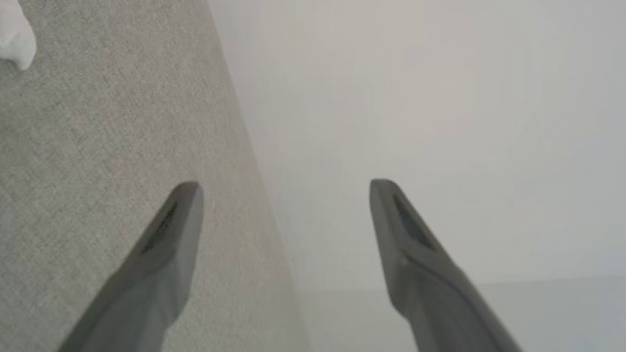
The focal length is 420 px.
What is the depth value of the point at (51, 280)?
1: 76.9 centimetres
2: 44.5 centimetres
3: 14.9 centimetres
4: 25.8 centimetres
3
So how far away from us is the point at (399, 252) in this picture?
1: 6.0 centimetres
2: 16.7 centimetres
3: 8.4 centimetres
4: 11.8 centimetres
3
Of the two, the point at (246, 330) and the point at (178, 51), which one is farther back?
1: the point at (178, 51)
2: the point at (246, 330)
2
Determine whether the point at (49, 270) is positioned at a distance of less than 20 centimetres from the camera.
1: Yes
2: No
1
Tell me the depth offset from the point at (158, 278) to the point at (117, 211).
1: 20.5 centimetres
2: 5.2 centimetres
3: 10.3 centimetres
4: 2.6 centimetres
3
